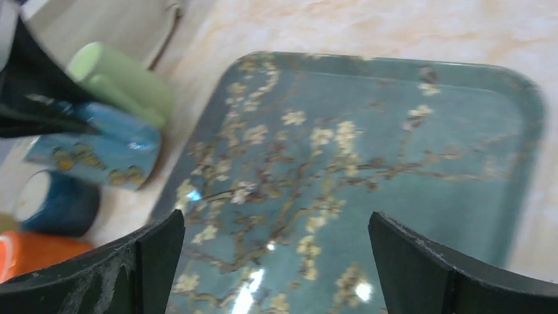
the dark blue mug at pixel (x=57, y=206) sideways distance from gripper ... left: 262 mm
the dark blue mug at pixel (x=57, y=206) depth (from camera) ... 362 mm
